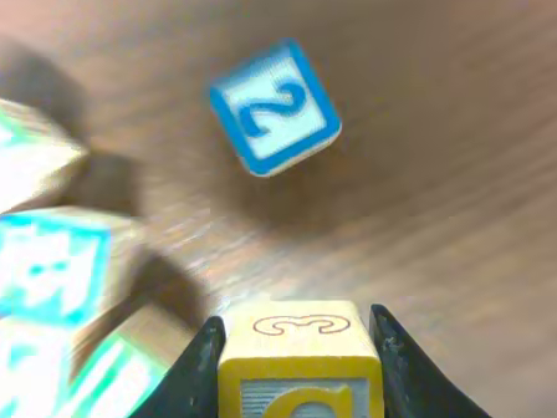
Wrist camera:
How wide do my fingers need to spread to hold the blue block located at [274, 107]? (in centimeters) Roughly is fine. 3 cm.
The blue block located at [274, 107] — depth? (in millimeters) 116 mm.
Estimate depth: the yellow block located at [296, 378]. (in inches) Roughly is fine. 3 in.
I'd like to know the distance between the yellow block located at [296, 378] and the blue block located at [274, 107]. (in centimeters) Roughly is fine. 7 cm.
